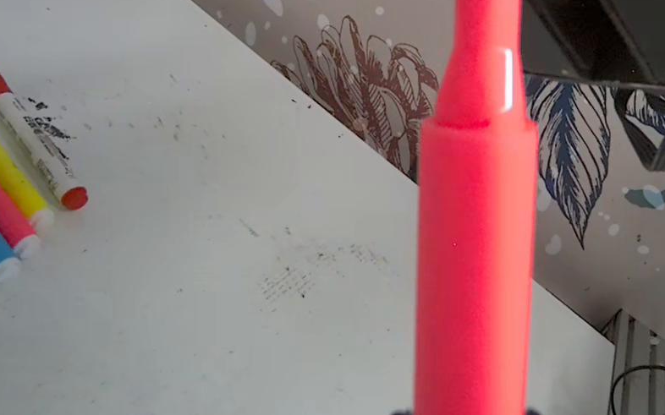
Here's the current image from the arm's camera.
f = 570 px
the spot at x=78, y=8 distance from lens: 61.9 cm.
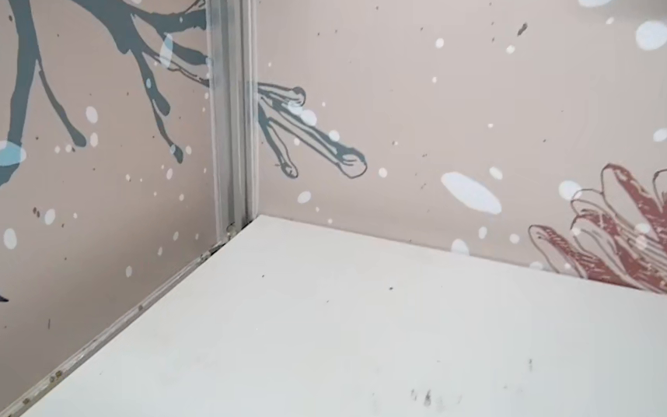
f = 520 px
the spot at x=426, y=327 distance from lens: 43.4 cm.
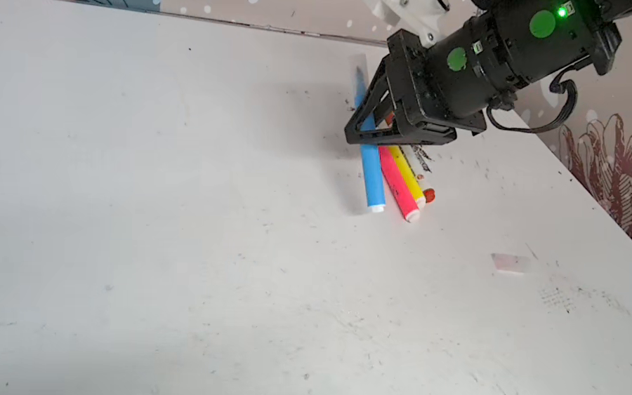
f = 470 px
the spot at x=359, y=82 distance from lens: 61.0 cm.
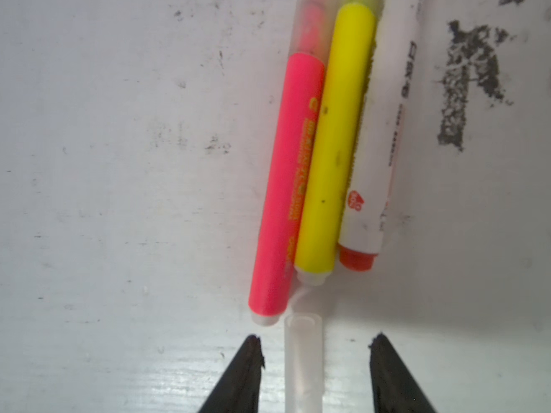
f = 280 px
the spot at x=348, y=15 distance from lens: 9.6 cm.
